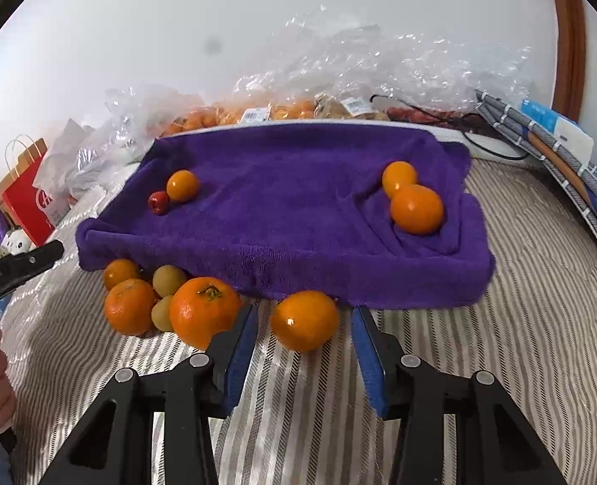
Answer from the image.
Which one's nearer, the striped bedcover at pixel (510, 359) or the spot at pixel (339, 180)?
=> the striped bedcover at pixel (510, 359)
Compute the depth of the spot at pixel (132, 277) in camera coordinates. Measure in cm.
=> 16.6 centimeters
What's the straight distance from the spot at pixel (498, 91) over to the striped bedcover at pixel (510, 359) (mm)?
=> 455 millimeters
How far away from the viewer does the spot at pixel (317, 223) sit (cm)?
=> 20.5 centimeters
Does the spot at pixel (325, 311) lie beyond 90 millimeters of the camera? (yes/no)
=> yes
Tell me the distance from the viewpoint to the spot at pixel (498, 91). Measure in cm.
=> 29.8 centimeters
